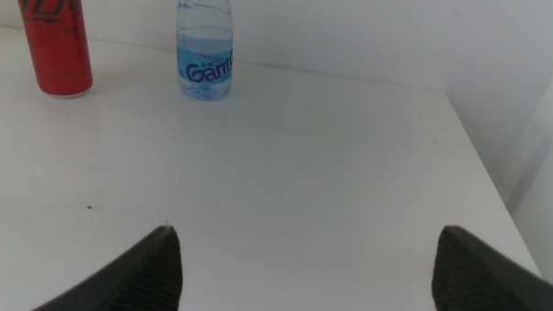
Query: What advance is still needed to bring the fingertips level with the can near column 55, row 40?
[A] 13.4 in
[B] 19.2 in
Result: [A]
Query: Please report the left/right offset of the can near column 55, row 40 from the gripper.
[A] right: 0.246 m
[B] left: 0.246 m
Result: [B]
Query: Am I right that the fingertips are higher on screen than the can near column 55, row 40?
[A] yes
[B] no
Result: [B]
